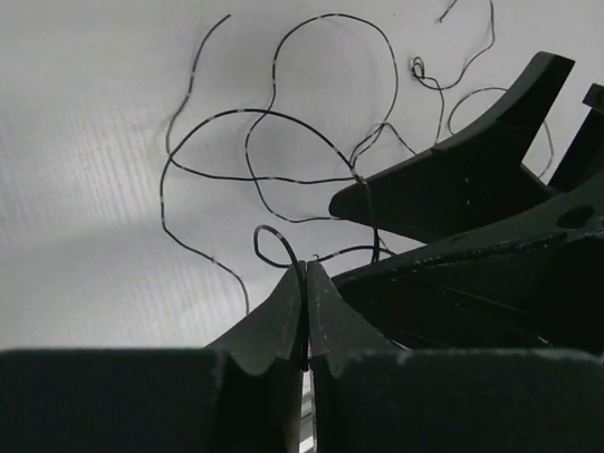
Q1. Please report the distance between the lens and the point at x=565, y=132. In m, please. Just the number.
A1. 0.502

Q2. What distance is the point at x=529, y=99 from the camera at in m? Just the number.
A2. 0.182

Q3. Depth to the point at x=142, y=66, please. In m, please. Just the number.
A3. 0.252

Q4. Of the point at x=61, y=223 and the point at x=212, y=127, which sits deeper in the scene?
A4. point at x=212, y=127

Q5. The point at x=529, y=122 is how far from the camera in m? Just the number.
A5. 0.186

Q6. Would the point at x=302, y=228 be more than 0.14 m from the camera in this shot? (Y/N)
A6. Y

